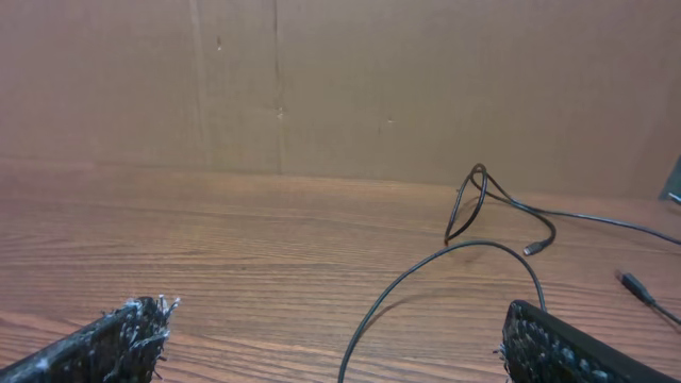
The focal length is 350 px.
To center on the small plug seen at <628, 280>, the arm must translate right.
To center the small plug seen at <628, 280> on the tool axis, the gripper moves 0.320 meters right and 0.177 meters down.
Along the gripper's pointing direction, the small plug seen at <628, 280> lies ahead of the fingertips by 0.233 meters.
